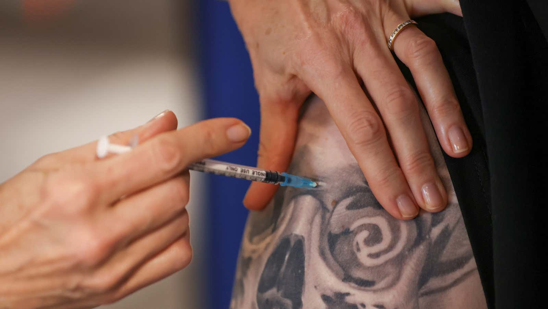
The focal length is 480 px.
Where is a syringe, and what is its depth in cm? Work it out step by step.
Location: (220, 168)
Edge pixels: (97, 144), (317, 184)
Size in the image = √((317 - 97)² + (184 - 144)²) = 224 px
True size ≈ 12.3 cm
Depth = focal length × true size / size in the image = 480 × 12.3 / 224 = 26.4 cm
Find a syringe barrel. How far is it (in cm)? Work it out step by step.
Location: (237, 171)
Edge pixels: (190, 164), (284, 179)
Size in the image = √((284 - 190)² + (179 - 164)²) = 95 px
True size ≈ 5.2 cm
Depth = focal length × true size / size in the image = 480 × 5.2 / 95 = 26.3 cm
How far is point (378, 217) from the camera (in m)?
0.28
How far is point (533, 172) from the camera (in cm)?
22.0
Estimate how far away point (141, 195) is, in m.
0.23
